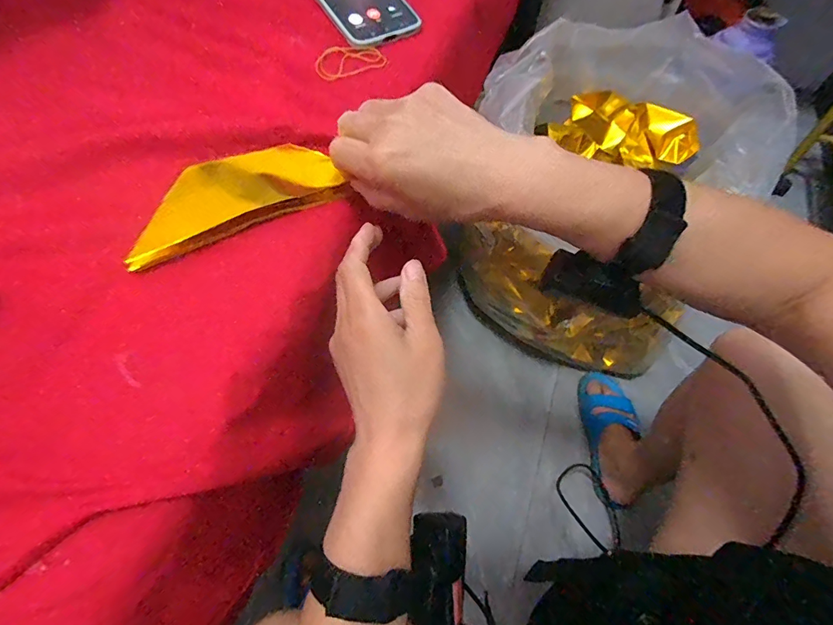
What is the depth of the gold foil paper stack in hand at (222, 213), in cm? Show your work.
Edge pixels: (124, 259), (343, 177)
Actual size ≈ 15.9 cm
Size in pixels = √((343 - 124)² + (259 - 177)²) = 234 px
Focal length ≈ 430 px
Depth = focal length × actual size / size in pixels = 430 × 15.9 / 234 = 29.2 cm
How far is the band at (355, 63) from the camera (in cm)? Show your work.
Edge pixels: (314, 69), (380, 51)
Actual size ≈ 6.0 cm
Size in pixels = √((380 - 314)² + (69 - 51)²) = 68 px
Depth = focal length × actual size / size in pixels = 430 × 6.0 / 68 = 37.9 cm
